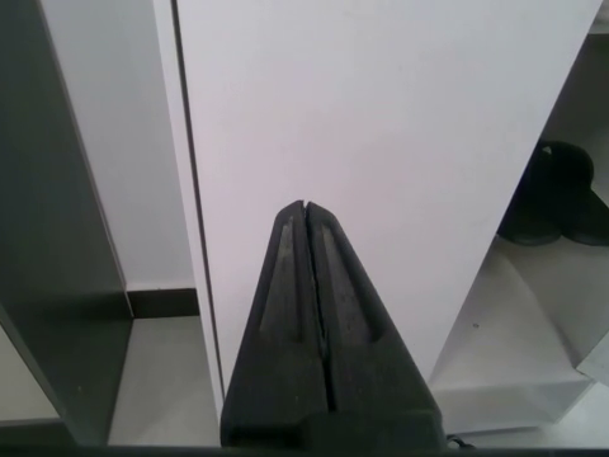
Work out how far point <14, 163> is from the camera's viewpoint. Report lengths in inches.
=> Approximately 14.5 in.
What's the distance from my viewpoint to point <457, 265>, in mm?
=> Approximately 363 mm.
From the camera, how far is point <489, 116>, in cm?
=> Approximately 27.6 cm.
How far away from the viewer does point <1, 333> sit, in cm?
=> Approximately 35.1 cm.
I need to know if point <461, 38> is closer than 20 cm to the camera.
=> No.
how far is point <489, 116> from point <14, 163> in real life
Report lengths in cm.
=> Approximately 39.4 cm.
